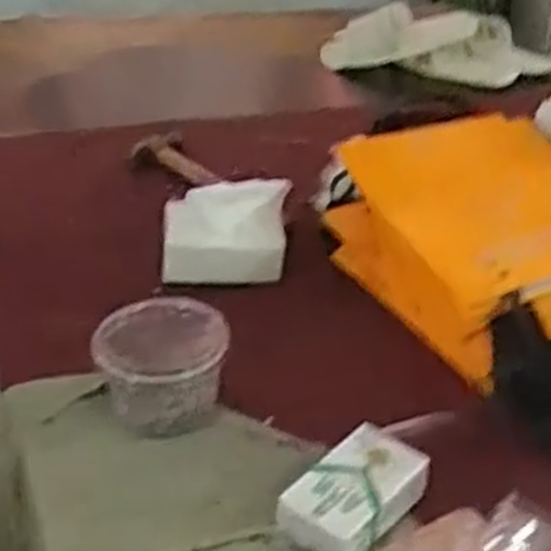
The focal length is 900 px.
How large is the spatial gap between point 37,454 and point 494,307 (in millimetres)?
405

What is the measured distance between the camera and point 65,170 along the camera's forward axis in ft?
3.750

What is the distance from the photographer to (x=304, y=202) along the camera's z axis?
1.081 meters

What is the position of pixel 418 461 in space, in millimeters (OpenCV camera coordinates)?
(111, 144, 699)

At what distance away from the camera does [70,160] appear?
1127mm

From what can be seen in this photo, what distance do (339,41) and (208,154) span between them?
45.9 cm

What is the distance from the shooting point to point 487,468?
2.393ft

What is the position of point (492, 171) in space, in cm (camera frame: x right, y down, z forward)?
(22.1, -10.6, 91.3)

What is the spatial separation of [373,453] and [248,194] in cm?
33.4

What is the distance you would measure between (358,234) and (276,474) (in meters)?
0.338

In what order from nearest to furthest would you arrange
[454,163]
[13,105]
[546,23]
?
[454,163], [13,105], [546,23]

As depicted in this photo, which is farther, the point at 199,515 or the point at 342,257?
the point at 342,257

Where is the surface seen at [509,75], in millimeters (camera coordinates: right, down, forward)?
(373, -319, 1427)

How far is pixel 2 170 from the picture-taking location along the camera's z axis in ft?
3.967

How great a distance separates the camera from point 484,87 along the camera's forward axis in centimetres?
140.8

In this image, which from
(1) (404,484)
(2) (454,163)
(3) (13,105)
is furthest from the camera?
(3) (13,105)

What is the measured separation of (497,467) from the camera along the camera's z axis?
2.397 feet

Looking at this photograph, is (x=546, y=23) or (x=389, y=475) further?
(x=546, y=23)

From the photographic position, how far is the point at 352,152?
100.5 centimetres

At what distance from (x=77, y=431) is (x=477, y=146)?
0.485 meters

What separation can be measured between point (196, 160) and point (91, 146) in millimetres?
155

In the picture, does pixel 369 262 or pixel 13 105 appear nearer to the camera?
pixel 369 262

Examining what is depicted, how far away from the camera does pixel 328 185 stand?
104.3 cm
